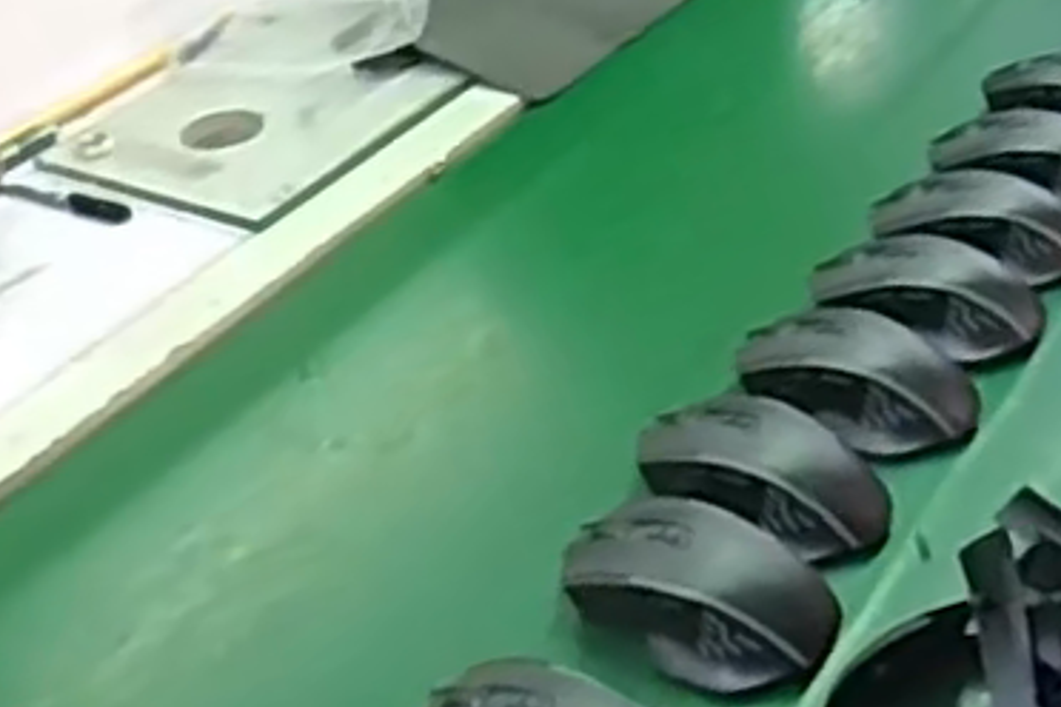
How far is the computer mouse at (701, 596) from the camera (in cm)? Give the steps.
Opposite edges: (593, 521), (812, 676)
True size ~ 11.3 cm
Size in the image = sqrt((812 - 593)**2 + (676 - 521)**2) = 268 px
Focal length ~ 1610 px
Distance from the camera = focal length * true size / size in the image = 1610 * 11.3 / 268 = 67.9 cm
